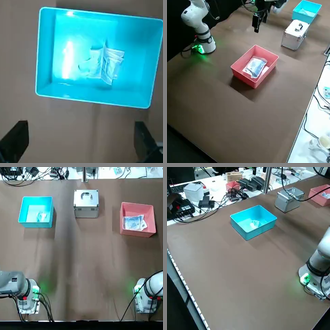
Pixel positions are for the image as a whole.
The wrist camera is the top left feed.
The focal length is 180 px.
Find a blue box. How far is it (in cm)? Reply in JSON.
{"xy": [91, 96], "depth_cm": 53.1}
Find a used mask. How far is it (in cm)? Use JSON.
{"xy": [102, 65], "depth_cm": 57.5}
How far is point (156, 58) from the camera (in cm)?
47.9
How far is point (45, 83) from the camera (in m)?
0.571
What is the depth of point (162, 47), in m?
0.562
